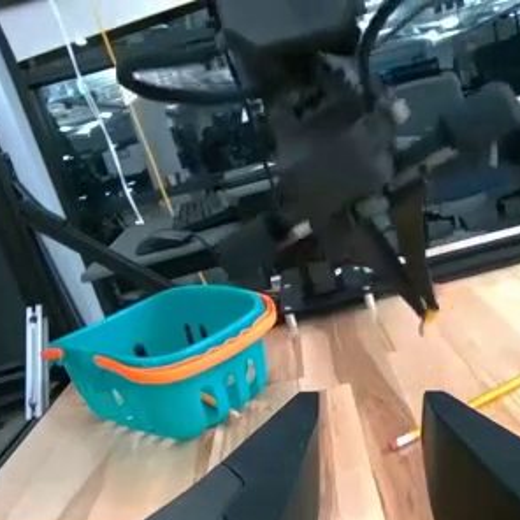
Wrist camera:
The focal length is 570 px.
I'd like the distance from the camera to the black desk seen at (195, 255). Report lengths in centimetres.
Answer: 118.1
